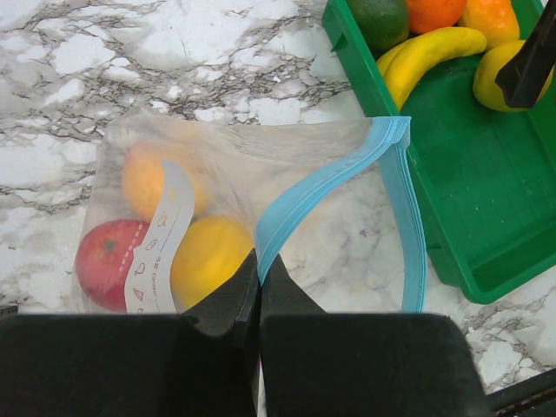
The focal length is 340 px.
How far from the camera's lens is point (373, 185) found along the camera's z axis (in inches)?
15.16

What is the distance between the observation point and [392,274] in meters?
0.375

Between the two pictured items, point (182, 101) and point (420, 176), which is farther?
point (182, 101)

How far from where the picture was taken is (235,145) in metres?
0.352

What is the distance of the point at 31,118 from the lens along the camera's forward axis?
32.6cm

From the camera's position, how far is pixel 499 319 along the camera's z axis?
39.3 cm

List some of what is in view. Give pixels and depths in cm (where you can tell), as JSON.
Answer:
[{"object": "clear zip-top bag", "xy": [234, 169]}, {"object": "light blue zipper", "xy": [330, 178], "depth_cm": 12.1}, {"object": "lemon", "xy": [208, 257], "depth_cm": 25.6}]

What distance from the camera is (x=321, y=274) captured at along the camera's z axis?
36.0 cm

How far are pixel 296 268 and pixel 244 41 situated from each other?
257 millimetres

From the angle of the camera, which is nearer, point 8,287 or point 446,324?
point 446,324

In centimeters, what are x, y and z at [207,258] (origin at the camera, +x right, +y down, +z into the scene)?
(-5.5, 3.4, 25.6)

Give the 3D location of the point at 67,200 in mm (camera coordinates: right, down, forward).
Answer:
(-204, -12, 322)

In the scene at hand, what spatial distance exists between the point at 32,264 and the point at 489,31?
0.547 m

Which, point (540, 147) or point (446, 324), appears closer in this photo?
point (446, 324)

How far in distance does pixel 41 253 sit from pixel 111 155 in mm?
111

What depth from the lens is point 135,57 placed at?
35.3 centimetres

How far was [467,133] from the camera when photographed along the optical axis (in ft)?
1.363

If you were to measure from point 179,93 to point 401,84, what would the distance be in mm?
228
